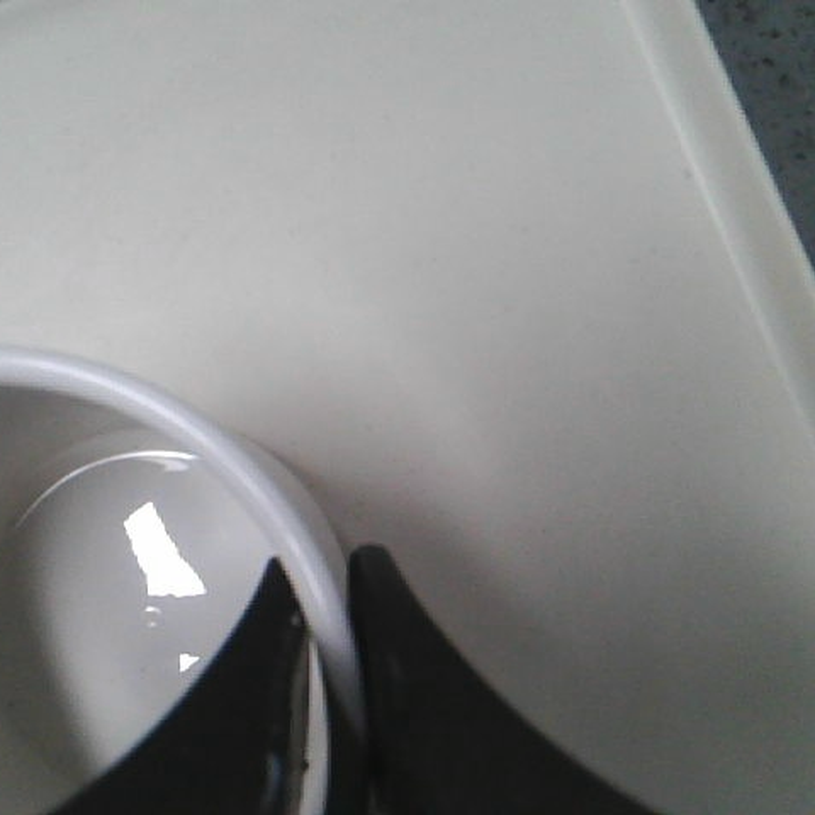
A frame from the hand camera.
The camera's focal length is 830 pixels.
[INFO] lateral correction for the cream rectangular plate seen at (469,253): Right by 3.1 cm
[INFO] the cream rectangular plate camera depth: 19.7 cm
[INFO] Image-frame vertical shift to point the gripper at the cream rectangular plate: Up
